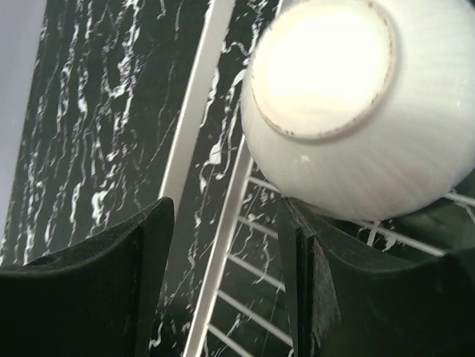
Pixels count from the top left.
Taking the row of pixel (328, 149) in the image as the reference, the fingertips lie below it.
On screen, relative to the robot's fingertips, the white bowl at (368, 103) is higher.
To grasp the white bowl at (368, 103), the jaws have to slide right.
